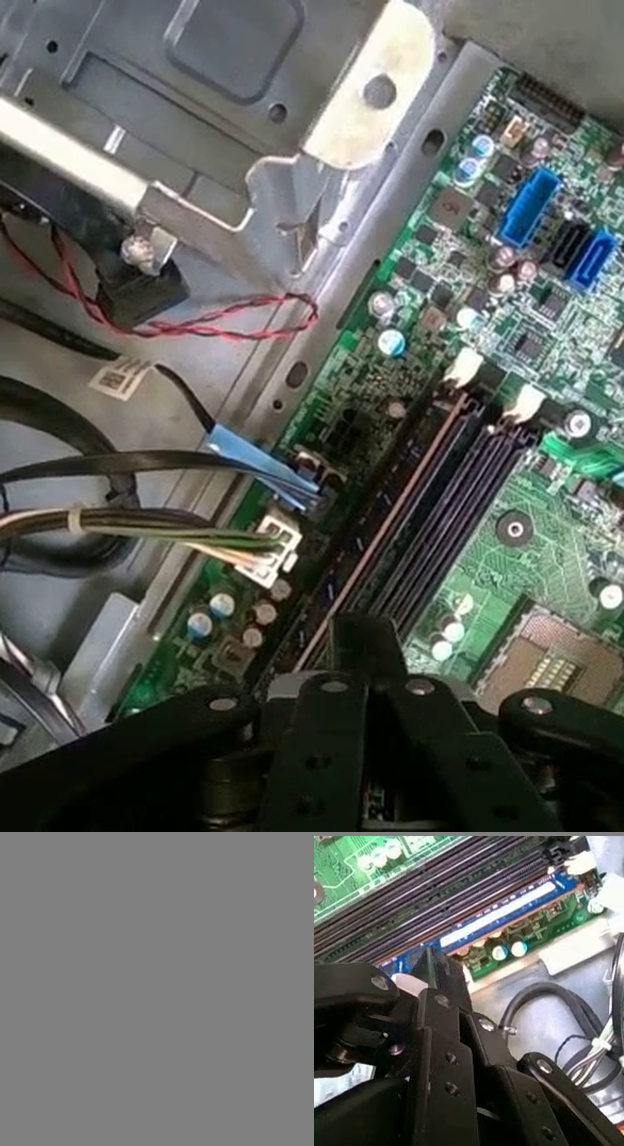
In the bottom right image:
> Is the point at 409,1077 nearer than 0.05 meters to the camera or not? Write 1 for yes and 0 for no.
0
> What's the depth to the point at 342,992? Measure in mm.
The point at 342,992 sits about 97 millimeters away.
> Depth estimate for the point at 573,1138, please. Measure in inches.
It's 4.1 inches away.
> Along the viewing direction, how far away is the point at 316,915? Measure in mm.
Its depth is about 198 millimeters.
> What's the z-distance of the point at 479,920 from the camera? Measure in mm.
Maybe 187 millimeters.
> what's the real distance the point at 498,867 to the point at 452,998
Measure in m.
The distance is about 0.091 meters.
